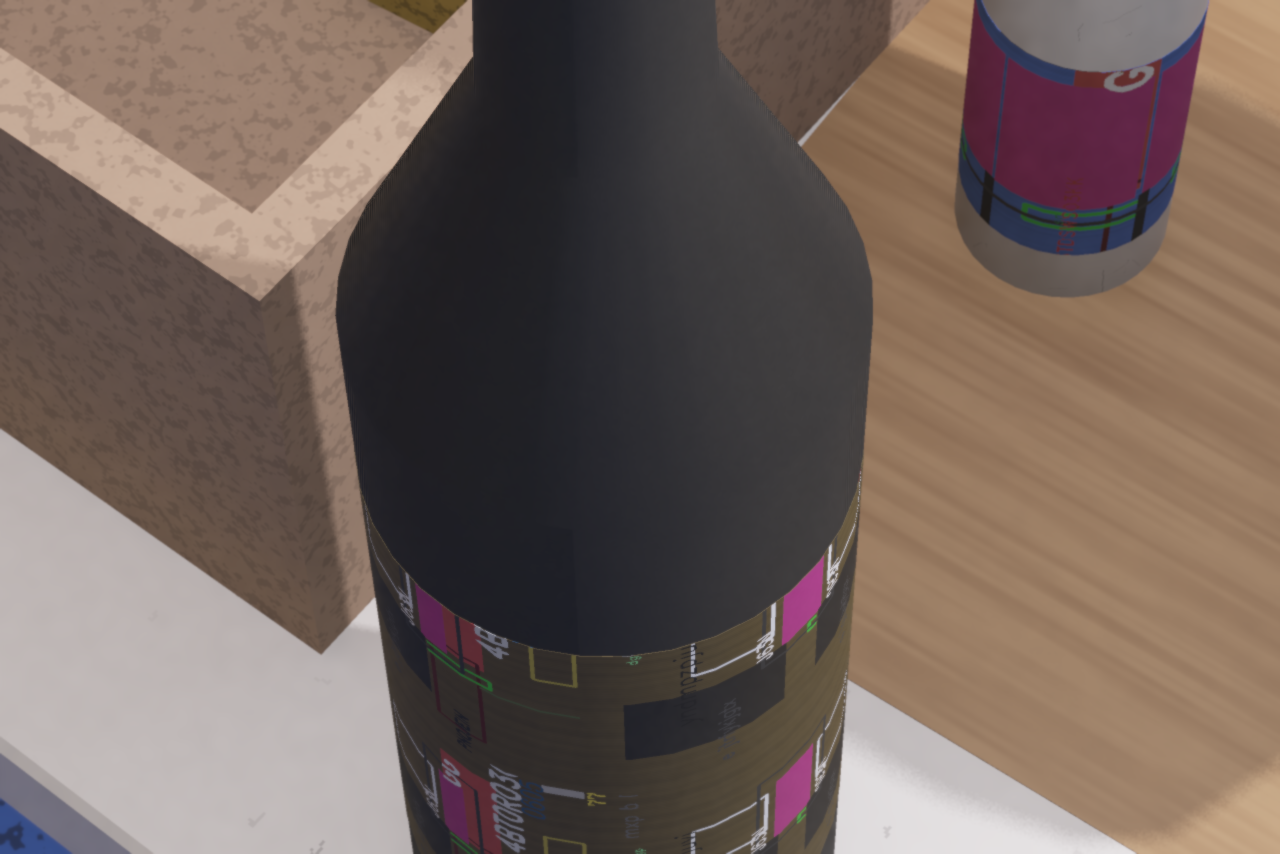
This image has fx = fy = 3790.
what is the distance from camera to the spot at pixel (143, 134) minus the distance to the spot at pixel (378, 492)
Approx. 23cm.

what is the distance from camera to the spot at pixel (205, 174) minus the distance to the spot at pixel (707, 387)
Approx. 27cm.

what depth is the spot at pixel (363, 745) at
Approx. 71cm.

